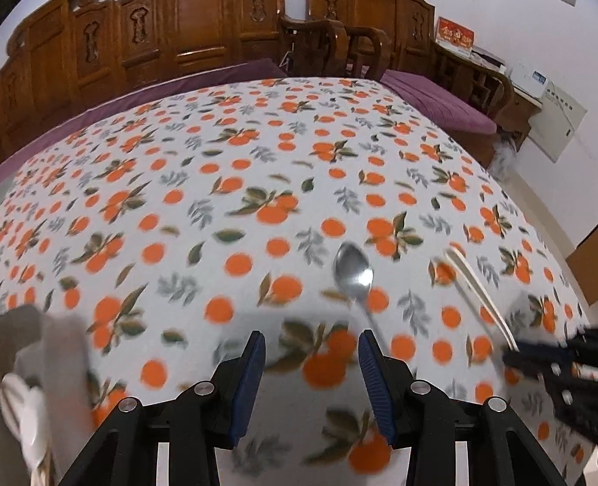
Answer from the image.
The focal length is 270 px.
How far from the camera would you say the spot at pixel column 394, row 386 is?

About 7.6cm.

Please report how much more distance separates the camera from the spot at pixel column 196, row 160 than from the spot at pixel column 204, row 226.

It's 6.1cm deeper.

in the picture how much farther away the spot at pixel column 207, row 279 is than the spot at pixel column 155, row 361

Around 4.2cm deeper.

what depth is the spot at pixel column 536, row 195 at

109.6cm from the camera.

How far away does the spot at pixel column 529, row 265 sit from the point where this was shot?

Estimated at 23.0cm.

Give an estimate of the distance between the spot at pixel column 196, row 160 and the spot at pixel column 207, row 279.

About 16.5cm apart.

what is distance between the spot at pixel column 155, row 361 and the spot at pixel column 536, row 195

~181.8cm

